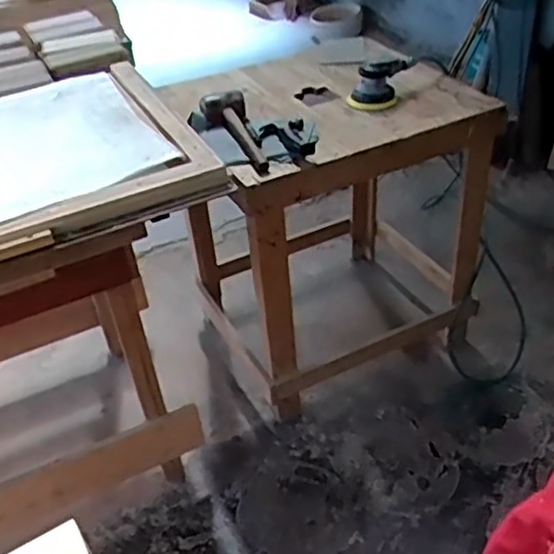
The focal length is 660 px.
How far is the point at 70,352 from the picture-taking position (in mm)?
1969

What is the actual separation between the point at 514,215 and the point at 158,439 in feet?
4.812

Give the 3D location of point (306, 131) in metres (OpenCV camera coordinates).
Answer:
(0.063, -0.307, 1.401)

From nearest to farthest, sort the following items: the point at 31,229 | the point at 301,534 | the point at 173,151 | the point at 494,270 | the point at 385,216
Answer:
the point at 31,229, the point at 173,151, the point at 301,534, the point at 494,270, the point at 385,216

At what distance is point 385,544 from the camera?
57.35 inches

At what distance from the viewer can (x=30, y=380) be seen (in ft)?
6.462

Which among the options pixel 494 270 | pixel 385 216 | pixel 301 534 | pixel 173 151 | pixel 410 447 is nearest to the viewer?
pixel 173 151

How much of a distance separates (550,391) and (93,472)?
1164mm

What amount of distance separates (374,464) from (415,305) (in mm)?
611

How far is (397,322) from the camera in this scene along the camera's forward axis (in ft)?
6.773

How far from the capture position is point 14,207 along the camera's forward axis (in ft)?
3.807

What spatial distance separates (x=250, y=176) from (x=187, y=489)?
0.794 metres

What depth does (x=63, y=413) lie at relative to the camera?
1.810 meters

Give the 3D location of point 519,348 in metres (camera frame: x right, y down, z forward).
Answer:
(0.693, 0.204, 1.874)

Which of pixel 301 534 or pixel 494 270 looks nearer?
pixel 301 534

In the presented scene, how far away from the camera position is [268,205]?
1332 millimetres

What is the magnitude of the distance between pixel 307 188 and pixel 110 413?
885mm

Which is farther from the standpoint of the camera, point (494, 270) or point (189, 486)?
point (494, 270)

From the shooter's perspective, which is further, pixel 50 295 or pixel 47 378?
pixel 47 378

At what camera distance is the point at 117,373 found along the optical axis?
184.7cm

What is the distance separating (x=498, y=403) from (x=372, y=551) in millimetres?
545

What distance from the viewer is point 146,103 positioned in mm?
1454

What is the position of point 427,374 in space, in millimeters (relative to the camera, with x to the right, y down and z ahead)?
(418, 272, 1827)
